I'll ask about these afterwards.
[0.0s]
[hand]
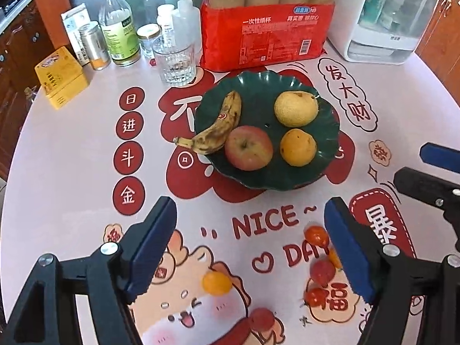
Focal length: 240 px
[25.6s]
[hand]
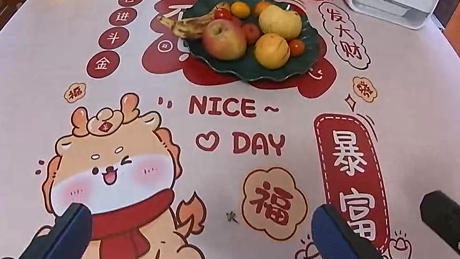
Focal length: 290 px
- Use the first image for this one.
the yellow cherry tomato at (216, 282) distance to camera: 24.7 centimeters.
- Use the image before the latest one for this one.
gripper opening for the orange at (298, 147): 5.4 centimeters.
